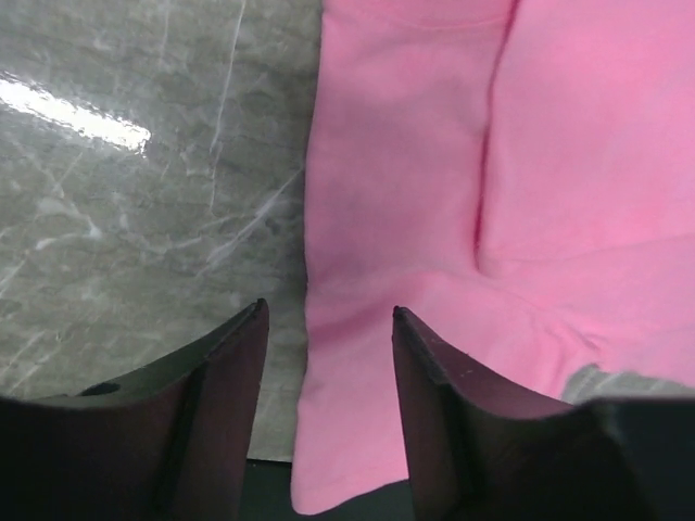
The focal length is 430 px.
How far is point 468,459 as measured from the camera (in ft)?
0.183

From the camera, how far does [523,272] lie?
0.788ft

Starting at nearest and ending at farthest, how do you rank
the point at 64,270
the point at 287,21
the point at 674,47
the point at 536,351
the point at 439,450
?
the point at 439,450
the point at 287,21
the point at 64,270
the point at 674,47
the point at 536,351

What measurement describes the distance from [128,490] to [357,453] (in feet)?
0.771

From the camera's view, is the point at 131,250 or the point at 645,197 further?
the point at 645,197

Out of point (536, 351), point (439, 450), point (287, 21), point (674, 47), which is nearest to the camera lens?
point (439, 450)

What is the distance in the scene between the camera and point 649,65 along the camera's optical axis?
19.6 centimetres

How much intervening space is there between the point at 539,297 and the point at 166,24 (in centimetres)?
23.2

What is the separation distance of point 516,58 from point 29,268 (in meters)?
0.218

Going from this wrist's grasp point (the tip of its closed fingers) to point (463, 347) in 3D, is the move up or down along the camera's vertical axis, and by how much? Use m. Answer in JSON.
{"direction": "down", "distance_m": 0.033}

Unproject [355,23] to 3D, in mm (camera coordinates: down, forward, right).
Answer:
(-89, 157, 4)

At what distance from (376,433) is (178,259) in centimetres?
17.0

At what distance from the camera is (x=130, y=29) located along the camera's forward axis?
0.140 metres

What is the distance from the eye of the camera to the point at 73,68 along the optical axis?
14.1cm

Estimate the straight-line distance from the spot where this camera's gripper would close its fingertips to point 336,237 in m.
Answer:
0.057

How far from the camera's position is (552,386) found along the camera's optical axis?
29.8 cm

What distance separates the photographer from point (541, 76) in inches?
7.36

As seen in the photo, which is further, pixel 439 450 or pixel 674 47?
pixel 674 47

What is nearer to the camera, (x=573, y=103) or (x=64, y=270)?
(x=64, y=270)

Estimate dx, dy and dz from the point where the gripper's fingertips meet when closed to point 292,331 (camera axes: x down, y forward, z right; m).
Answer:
(0.017, 0.067, -0.021)

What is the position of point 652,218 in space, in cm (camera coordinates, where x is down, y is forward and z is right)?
(-2.6, 24.5, 17.9)

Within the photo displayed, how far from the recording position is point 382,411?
0.264m

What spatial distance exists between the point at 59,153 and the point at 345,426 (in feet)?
0.674

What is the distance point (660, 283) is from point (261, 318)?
0.905 ft

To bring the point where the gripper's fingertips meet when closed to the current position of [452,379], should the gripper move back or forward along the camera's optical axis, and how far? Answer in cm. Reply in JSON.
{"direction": "back", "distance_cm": 6.7}

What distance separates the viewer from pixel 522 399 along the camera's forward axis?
70 mm

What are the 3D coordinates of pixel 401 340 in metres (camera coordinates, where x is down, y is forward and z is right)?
(0.022, 0.124, 0.016)
